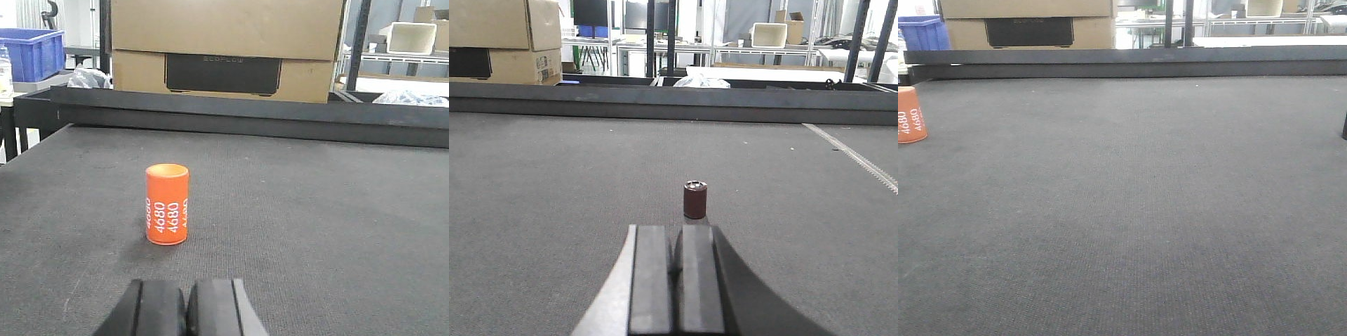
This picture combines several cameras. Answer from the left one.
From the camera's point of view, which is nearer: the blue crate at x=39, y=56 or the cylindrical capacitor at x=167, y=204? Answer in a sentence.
I'd say the cylindrical capacitor.
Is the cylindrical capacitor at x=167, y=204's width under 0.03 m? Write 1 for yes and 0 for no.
0
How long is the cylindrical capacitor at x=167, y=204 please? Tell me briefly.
0.087 m.
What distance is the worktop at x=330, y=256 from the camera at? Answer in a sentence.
It's 0.460 m away.
